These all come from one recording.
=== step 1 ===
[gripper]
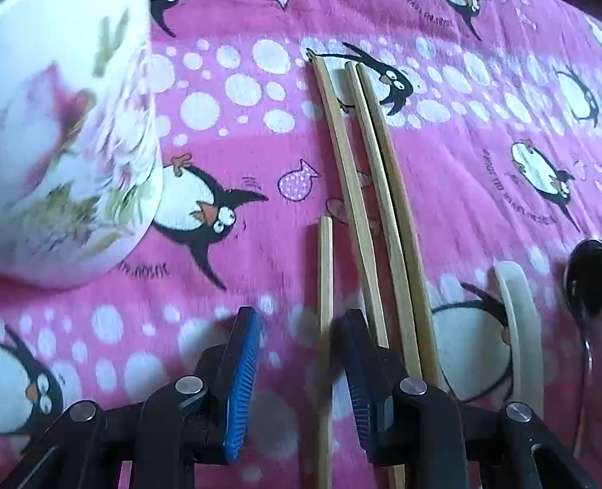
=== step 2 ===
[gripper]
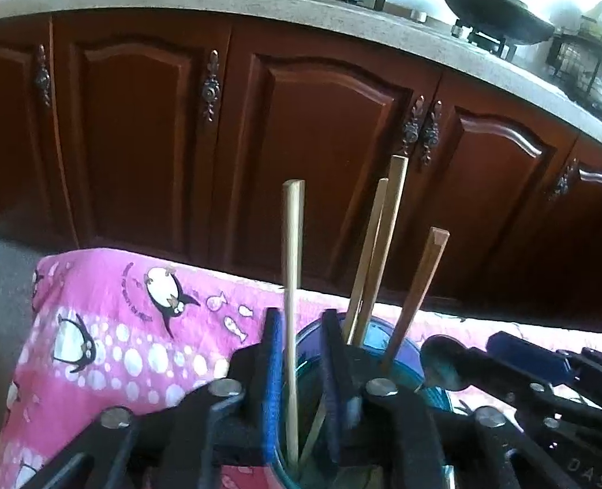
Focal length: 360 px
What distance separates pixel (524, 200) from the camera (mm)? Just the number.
747
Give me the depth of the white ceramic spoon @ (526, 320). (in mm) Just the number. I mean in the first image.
131
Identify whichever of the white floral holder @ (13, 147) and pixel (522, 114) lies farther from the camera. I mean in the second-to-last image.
pixel (522, 114)
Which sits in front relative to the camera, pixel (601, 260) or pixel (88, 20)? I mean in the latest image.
pixel (88, 20)
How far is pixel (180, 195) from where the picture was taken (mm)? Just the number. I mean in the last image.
772
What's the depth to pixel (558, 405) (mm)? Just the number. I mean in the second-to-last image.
117
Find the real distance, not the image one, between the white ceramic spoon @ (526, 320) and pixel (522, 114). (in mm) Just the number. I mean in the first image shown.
135
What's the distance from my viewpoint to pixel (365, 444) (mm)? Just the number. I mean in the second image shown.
69
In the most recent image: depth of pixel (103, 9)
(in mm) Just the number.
486
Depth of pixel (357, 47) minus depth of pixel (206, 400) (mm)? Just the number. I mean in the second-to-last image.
103
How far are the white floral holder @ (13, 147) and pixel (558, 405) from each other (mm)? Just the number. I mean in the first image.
204
